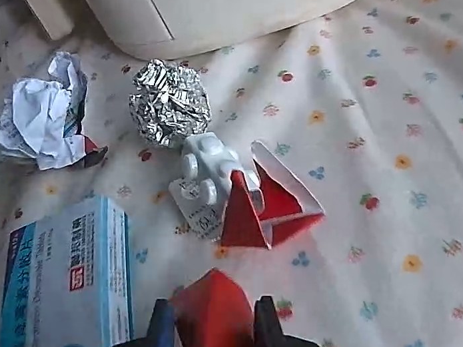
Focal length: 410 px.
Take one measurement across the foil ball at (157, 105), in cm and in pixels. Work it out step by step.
Real size ≈ 4.0 cm
Edges: (133, 118), (202, 84)
Size in pixels = √((202 − 133)² + (118 − 84)²) = 77 px
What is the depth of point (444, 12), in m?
0.196
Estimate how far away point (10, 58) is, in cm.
36.9
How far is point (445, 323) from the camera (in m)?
0.126
